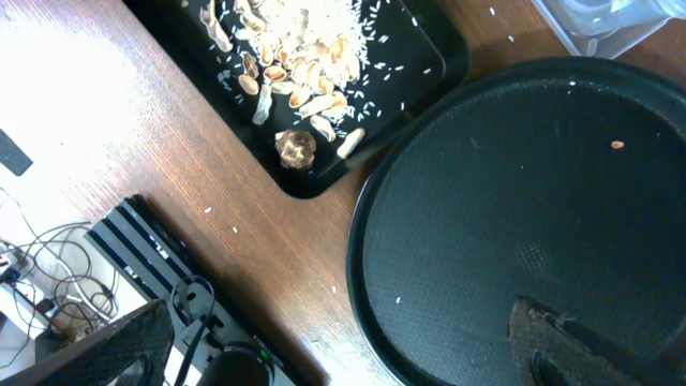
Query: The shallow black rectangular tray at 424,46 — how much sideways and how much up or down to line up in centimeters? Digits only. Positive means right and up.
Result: 7.1, 5.5
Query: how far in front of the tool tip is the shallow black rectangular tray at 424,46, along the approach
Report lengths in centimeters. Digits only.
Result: 25.7
